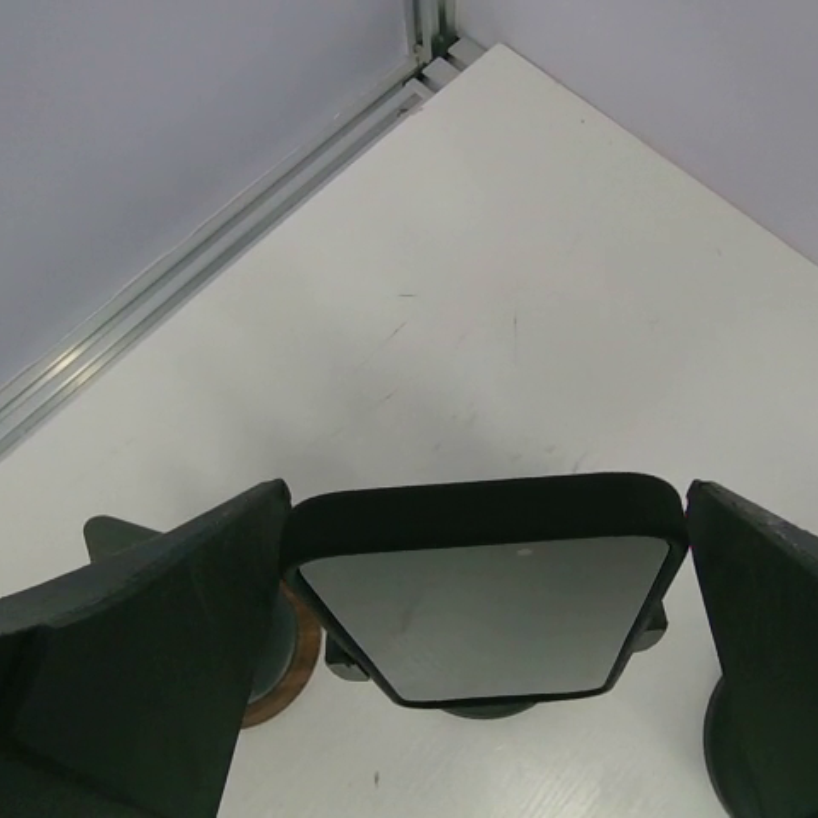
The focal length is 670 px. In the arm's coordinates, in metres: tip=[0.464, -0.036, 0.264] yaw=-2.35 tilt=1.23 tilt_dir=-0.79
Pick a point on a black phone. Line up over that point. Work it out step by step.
Black phone: pixel (488, 597)
Going straight down, the gripper lands at: (482, 596)
Offset right in the image ≈ 0.000 m
Offset up in the image ≈ -0.023 m
Image right, in the arm's axes = (cos(yaw), sin(yaw)) = (cos(-2.35), sin(-2.35)) = (-0.703, -0.711)
Image up, in the arm's axes = (-sin(yaw), cos(yaw)) = (0.711, -0.703)
Move = offset right · image right + offset up · image up = 0.000 · (-0.703, -0.711) + (-0.023) · (0.711, -0.703) = (-0.016, 0.016) m
Goal = tip + move = (0.464, -0.036) + (-0.016, 0.016) = (0.448, -0.020) m
Distance to move = √((-0.016)² + 0.016²) = 0.023 m
Lined up to begin with (within 0.02 m)? 0.023 ≥ 0.02, so no
